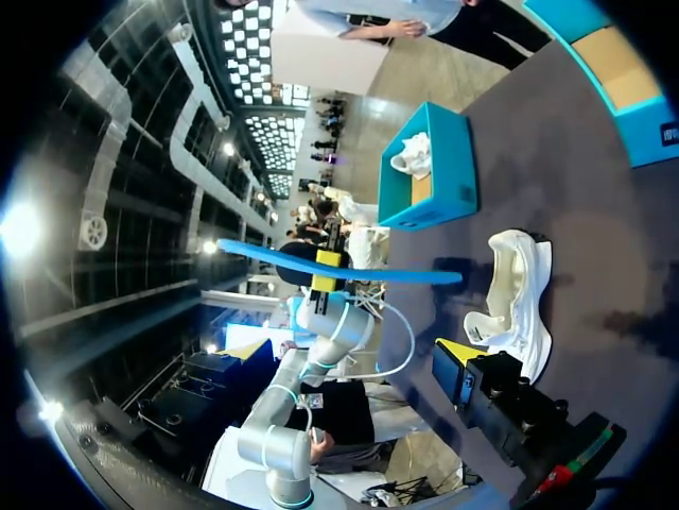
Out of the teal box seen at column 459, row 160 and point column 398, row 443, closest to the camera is the teal box seen at column 459, row 160.
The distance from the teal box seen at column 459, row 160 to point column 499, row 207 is 0.16 metres.
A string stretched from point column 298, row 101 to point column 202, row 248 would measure 5.68 metres.
